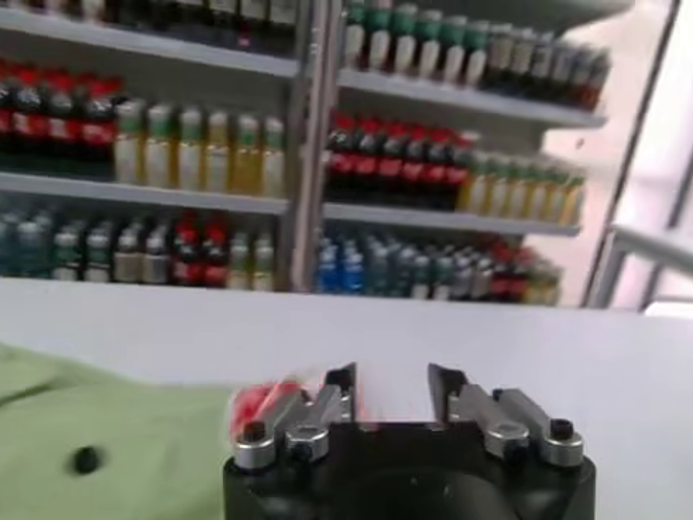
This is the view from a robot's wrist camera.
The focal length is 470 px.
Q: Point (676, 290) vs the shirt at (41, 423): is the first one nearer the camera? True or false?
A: false
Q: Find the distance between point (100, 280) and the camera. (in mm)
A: 1241 mm
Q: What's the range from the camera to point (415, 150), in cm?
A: 134.5 cm
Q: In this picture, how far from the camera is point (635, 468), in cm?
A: 32.2 cm
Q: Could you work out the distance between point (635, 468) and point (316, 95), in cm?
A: 101.2 cm
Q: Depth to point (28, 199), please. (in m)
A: 1.367 m
